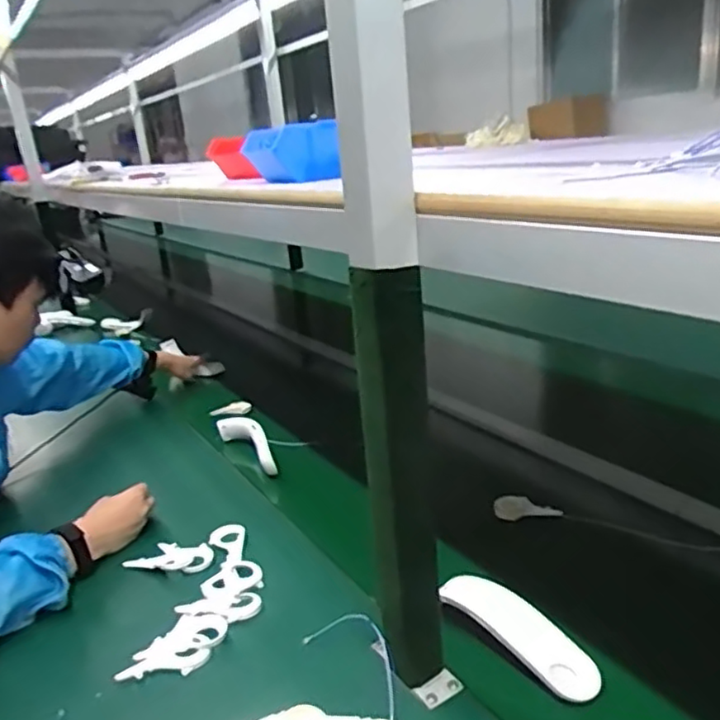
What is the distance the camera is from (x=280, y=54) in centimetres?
245.7

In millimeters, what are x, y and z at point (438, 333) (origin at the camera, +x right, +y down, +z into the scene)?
(215, -72, 1798)

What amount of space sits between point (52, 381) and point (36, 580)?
50.5 cm

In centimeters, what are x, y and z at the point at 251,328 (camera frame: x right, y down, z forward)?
(-38.2, -11.2, 229.4)

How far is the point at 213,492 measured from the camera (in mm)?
1179

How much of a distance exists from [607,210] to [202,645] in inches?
23.03

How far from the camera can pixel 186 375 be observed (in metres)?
1.51

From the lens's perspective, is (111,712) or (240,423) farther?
(240,423)

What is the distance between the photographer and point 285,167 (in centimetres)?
80.8

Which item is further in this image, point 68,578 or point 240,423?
point 240,423

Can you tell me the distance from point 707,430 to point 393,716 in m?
1.02

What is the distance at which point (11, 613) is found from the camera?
724 mm

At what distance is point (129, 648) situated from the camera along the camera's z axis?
0.69m

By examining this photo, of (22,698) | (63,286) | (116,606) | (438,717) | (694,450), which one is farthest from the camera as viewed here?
(694,450)

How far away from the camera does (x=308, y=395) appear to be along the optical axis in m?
2.06

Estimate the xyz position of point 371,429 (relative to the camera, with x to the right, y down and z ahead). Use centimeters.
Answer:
(1.0, 6.0, 55.7)

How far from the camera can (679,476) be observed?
4.442ft

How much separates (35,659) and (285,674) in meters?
0.28

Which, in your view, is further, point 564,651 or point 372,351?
point 564,651

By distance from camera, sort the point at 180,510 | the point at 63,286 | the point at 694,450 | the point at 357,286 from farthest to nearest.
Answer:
the point at 694,450, the point at 180,510, the point at 63,286, the point at 357,286

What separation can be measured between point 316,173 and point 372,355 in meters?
0.35

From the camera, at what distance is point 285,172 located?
818 mm

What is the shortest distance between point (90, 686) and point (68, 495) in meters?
0.56
